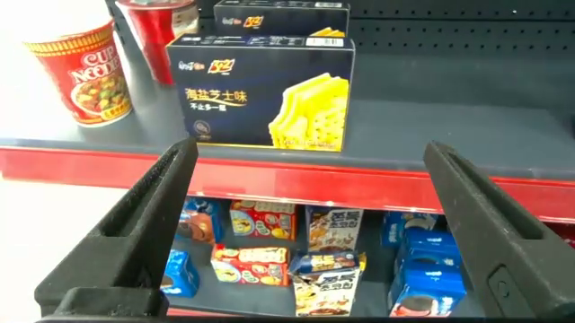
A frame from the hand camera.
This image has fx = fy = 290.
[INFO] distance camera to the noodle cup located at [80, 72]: 32 cm
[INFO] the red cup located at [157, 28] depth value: 39 cm
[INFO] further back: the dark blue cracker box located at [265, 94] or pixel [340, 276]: Pixel [340, 276]
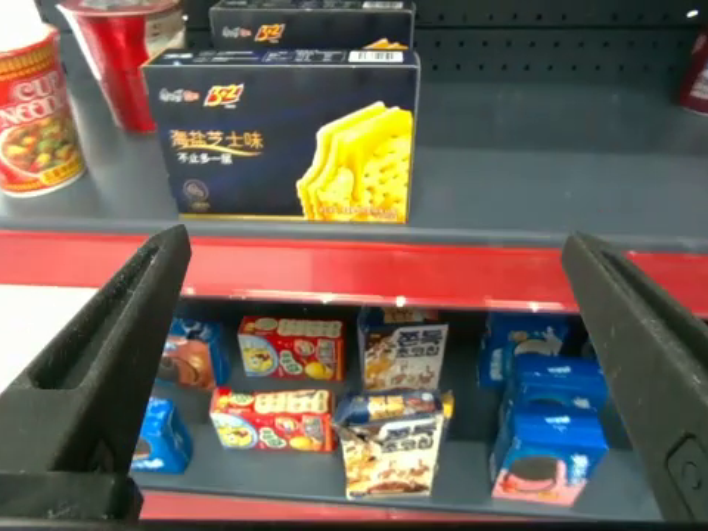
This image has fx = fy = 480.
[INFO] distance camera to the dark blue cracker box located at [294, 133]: 32 cm
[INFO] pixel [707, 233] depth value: 34 cm
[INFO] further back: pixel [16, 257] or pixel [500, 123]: Pixel [500, 123]
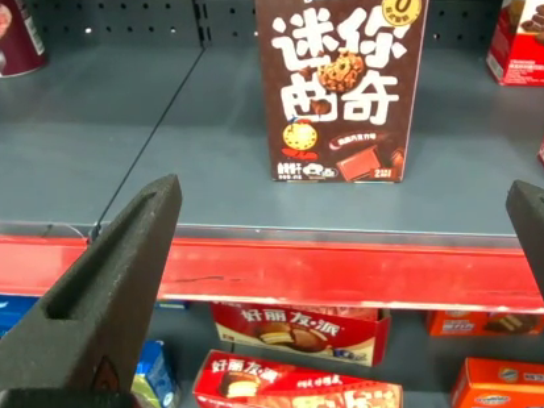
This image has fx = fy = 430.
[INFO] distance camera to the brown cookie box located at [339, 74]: 22 cm
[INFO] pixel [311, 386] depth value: 46 cm
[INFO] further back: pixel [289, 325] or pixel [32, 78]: Pixel [289, 325]
